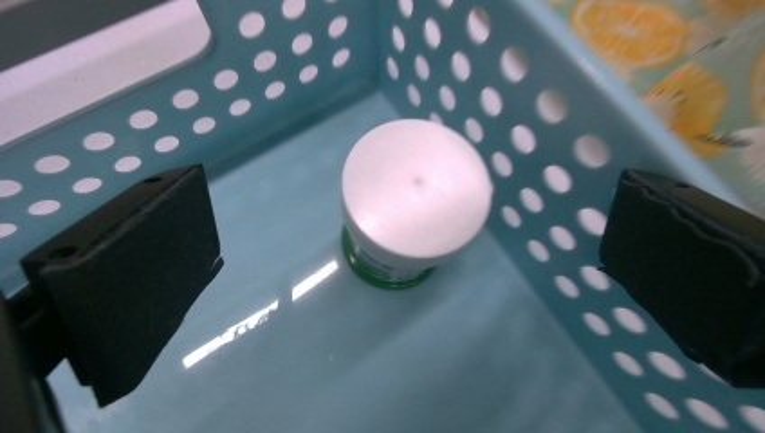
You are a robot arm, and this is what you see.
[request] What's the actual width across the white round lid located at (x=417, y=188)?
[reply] 1.5 in.
